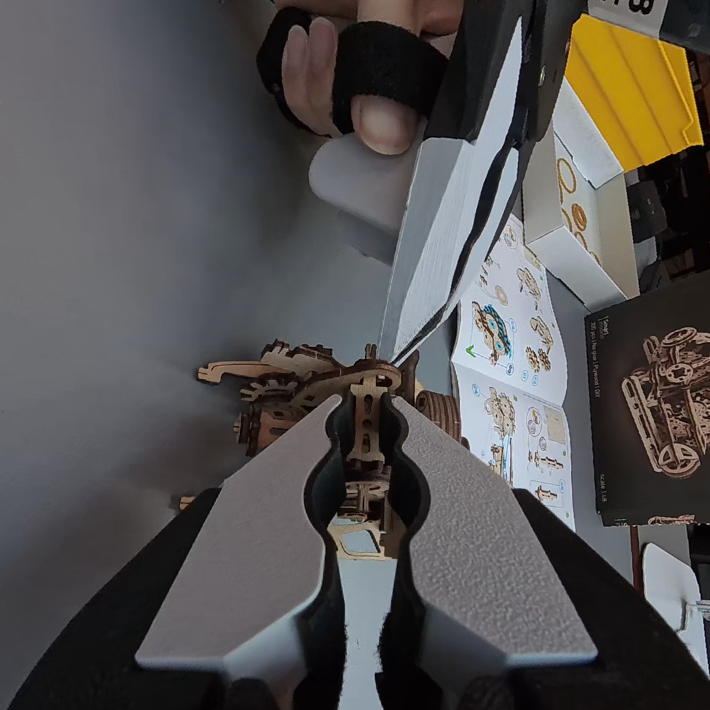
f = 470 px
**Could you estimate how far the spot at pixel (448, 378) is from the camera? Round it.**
27 cm

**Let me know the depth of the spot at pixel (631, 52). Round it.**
44 cm

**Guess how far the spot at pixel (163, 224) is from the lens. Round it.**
18 cm

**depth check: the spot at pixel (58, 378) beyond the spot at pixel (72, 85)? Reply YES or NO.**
NO

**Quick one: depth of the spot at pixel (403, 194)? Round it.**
16 cm

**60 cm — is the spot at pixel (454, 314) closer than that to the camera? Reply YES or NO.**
YES

